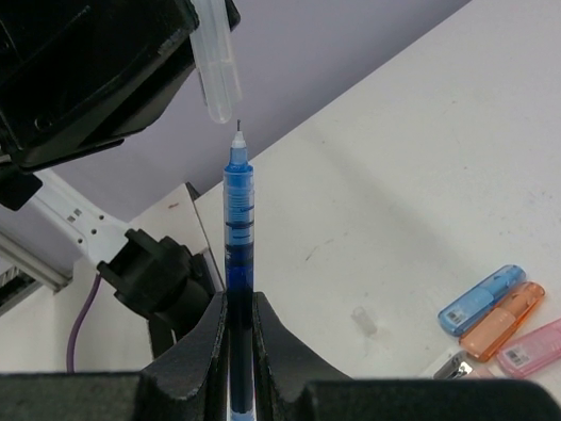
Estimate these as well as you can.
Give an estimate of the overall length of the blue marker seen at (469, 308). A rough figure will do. 9 centimetres
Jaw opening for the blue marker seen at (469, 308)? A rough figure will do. 2 centimetres
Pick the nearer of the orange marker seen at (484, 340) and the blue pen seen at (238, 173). the blue pen
